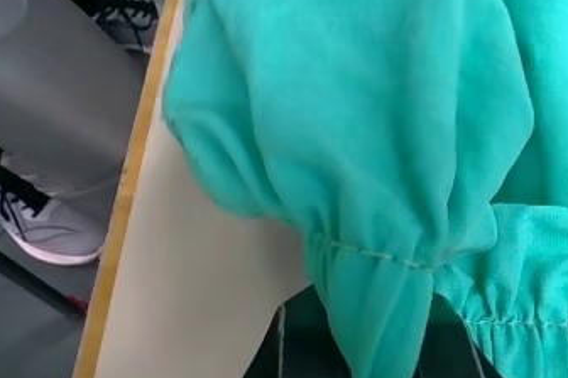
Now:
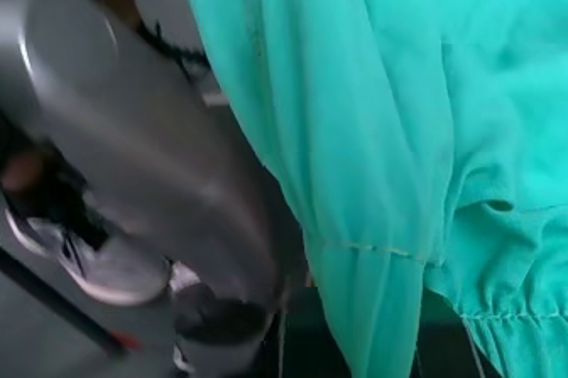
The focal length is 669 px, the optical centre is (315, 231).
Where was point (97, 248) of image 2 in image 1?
[38, 210]
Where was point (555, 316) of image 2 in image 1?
moved
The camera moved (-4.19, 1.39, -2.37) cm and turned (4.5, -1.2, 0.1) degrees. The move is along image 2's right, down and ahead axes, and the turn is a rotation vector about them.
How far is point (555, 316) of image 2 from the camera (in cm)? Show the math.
In image 1: it moved, so can't triangulate
Depth by eye ~ 11.5 cm
